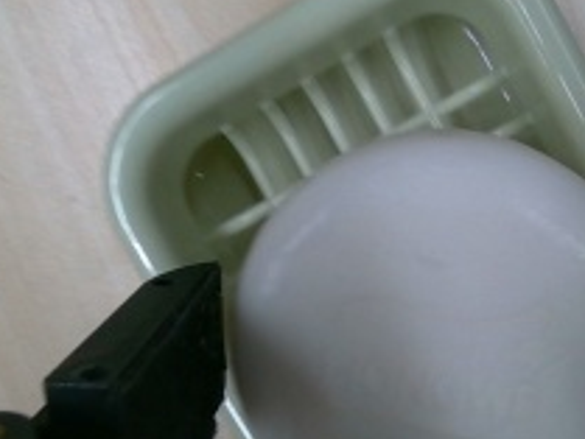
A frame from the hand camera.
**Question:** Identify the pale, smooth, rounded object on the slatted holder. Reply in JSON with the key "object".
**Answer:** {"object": "bar of soap"}

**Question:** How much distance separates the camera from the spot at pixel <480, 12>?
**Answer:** 10.0 centimeters

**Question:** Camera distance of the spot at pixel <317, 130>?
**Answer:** 12.8 centimeters

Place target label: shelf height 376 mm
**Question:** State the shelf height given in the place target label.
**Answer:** 376 mm

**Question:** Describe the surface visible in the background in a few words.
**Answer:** Pale, light wood-look surface

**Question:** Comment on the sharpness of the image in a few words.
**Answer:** Soft and somewhat blurry

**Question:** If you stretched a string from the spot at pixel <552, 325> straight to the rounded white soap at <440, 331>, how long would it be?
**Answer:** 1.3 centimeters

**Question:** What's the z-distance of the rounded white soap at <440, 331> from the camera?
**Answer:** 6.7 centimeters

